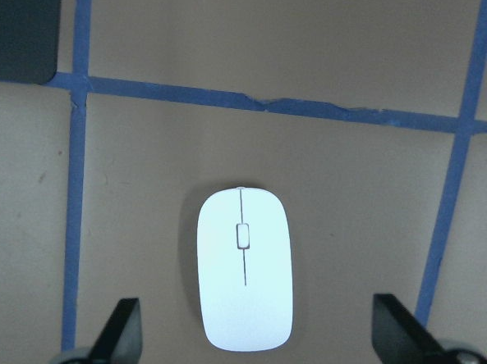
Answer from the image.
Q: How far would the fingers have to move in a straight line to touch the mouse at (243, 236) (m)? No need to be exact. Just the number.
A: 0.07
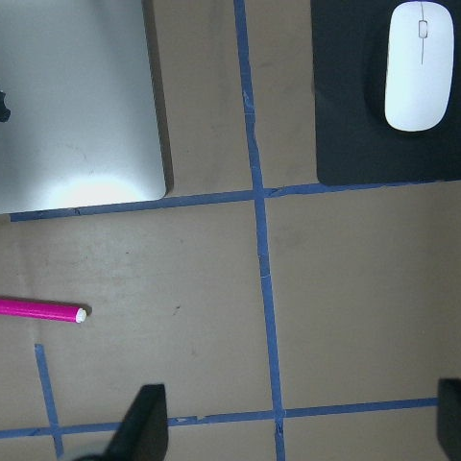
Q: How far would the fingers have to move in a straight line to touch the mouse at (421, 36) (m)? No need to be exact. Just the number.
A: 0.35
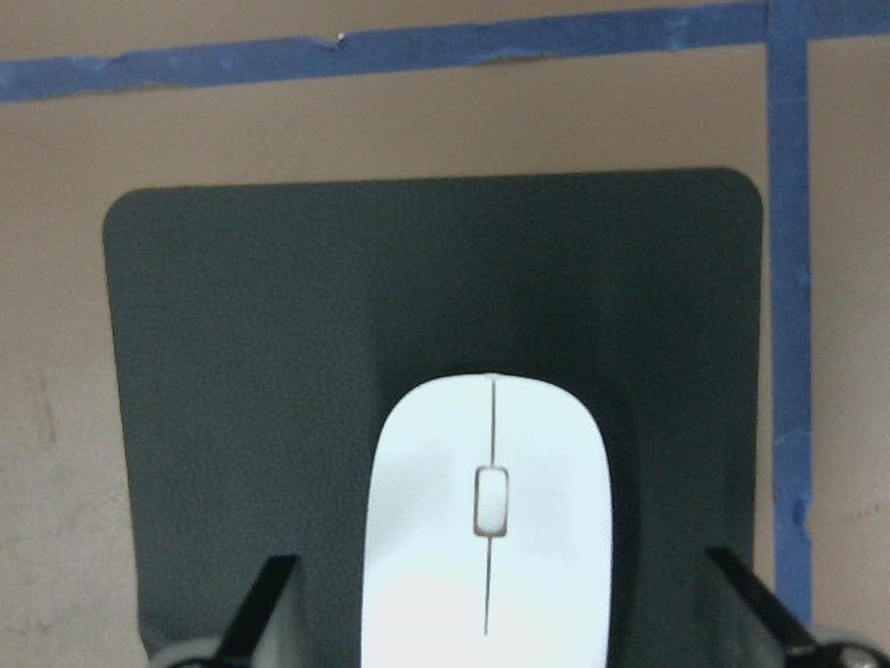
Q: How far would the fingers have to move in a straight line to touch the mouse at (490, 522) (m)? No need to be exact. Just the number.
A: 0.02
